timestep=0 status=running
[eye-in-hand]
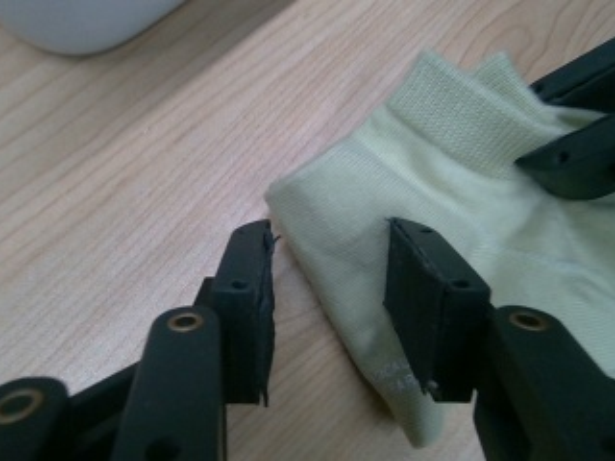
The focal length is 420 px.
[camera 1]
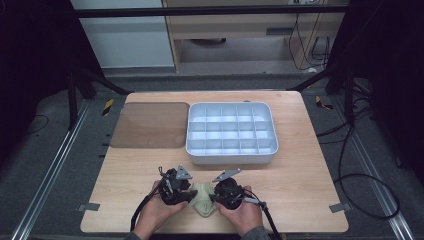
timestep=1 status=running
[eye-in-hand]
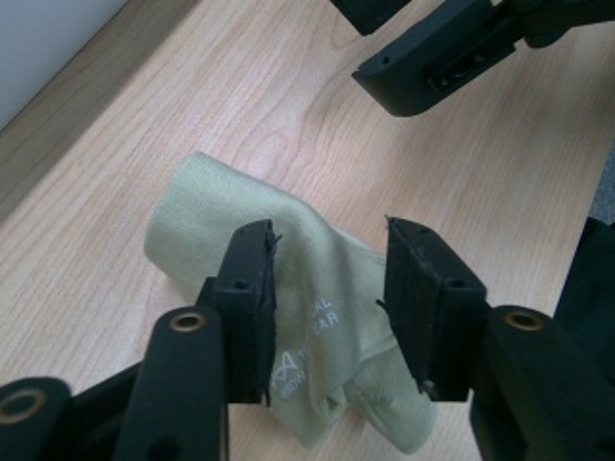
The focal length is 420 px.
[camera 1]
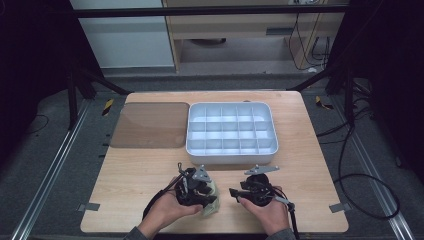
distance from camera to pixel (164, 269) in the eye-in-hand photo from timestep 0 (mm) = 119
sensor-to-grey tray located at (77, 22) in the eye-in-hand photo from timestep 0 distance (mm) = 119
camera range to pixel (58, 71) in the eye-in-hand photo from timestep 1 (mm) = 166
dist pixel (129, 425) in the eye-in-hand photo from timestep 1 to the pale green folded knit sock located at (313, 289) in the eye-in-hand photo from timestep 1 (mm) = 53
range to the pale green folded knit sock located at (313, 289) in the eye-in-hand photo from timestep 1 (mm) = 95
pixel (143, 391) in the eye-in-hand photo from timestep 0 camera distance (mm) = 54
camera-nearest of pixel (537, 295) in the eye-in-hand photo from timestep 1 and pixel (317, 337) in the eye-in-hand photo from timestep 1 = pixel (317, 337) in the eye-in-hand photo from timestep 1
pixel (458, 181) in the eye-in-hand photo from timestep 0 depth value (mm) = 102
